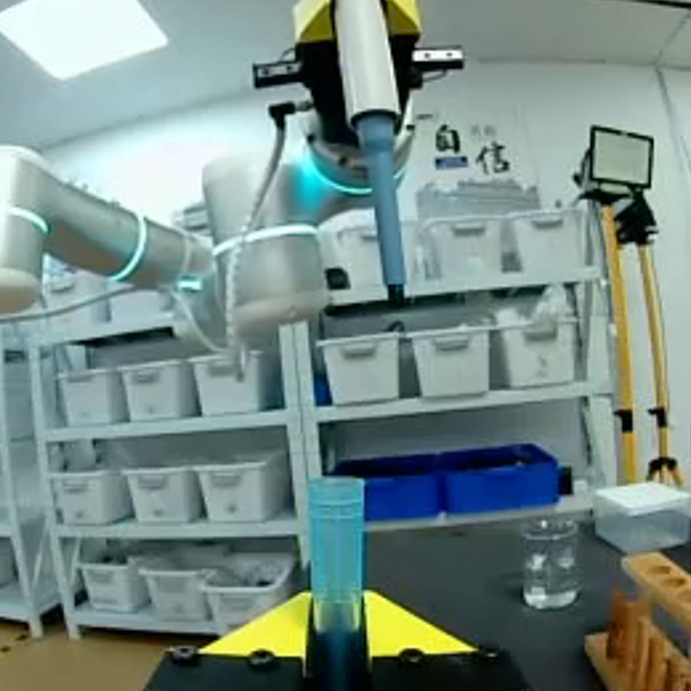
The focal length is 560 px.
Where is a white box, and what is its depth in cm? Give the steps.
Location: (362, 365)
Edge pixels: (328, 372), (396, 366)
Apparent size = sqrt((396 - 328)^2 + (372 - 366)^2) = 68 px
Real size: about 24.3 cm
Depth = focal length * real size / apparent size = 560 * 24.3 / 68 = 200.1 cm
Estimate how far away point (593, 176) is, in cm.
167.7
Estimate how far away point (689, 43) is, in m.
2.09
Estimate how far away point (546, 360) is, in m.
1.89
